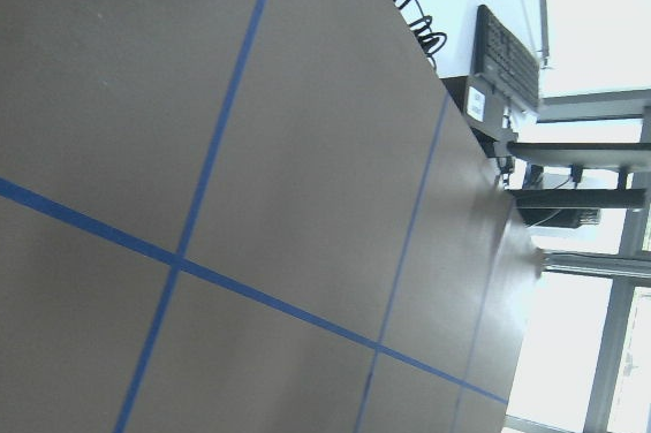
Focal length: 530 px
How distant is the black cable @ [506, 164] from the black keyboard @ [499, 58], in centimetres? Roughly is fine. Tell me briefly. Close to 23 centimeters.
